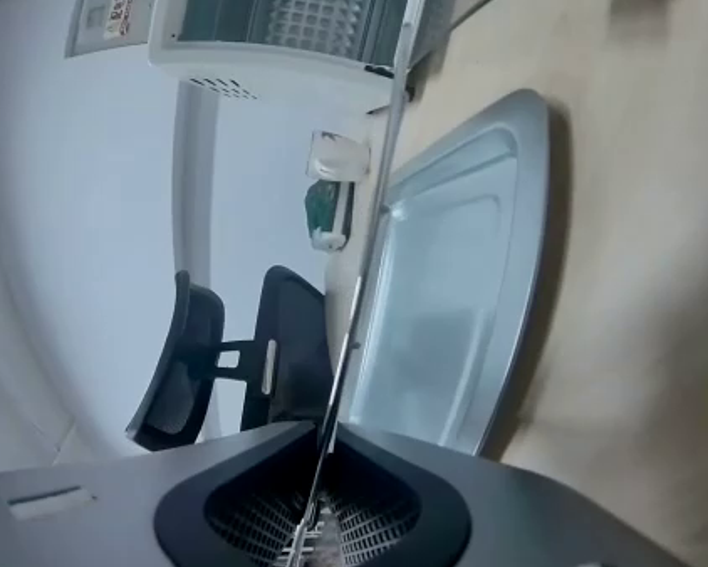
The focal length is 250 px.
Q: Distance of pixel (104, 442) from the lens in centimetres? Answer in a sentence.
A: Pixel (104, 442) has a depth from the camera of 179.2 centimeters.
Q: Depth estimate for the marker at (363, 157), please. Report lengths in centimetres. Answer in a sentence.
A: This image doesn't seem to have a marker in it.
